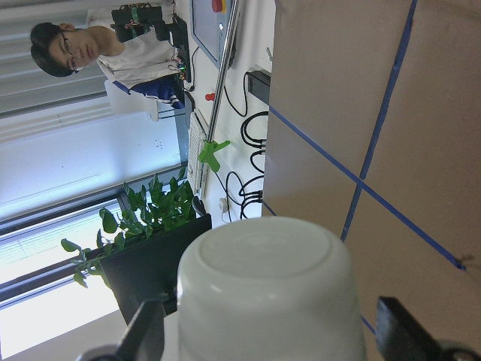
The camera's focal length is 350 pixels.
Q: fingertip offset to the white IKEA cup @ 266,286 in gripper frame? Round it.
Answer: 0 centimetres to the left, 3 centimetres up, 4 centimetres back
